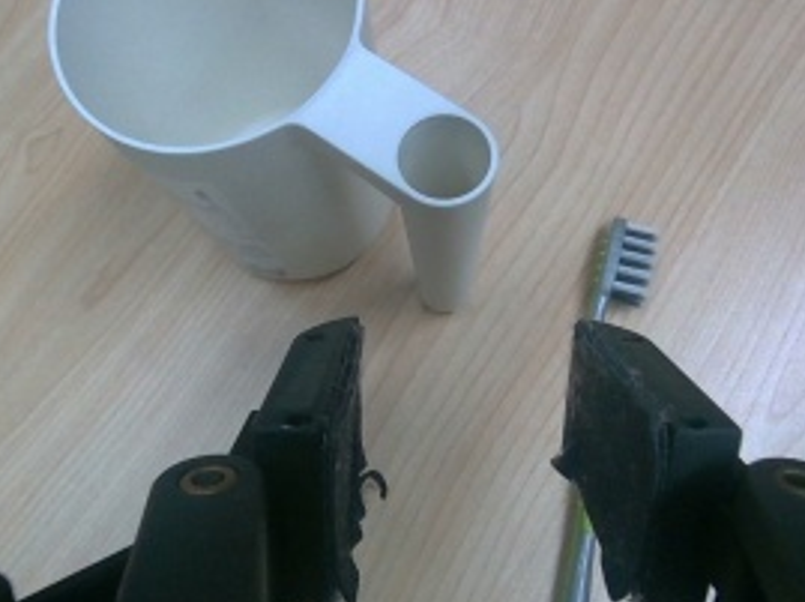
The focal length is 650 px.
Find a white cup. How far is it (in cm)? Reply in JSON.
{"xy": [237, 88], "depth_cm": 21.7}
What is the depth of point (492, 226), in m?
0.235
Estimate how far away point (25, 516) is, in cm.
22.5
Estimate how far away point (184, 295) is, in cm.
23.8
